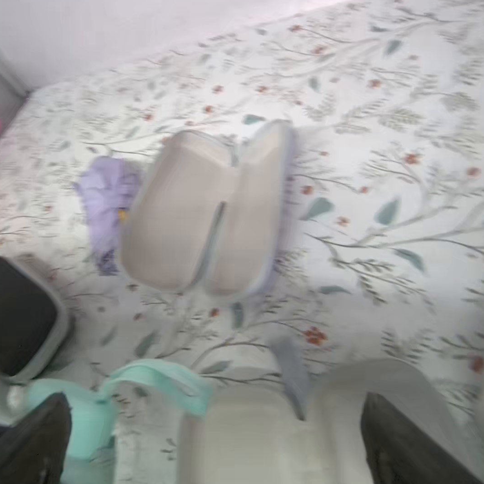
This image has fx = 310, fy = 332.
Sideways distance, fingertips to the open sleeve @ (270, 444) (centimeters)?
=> right 3.8 cm
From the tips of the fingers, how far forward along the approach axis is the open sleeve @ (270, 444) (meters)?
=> 0.071 m
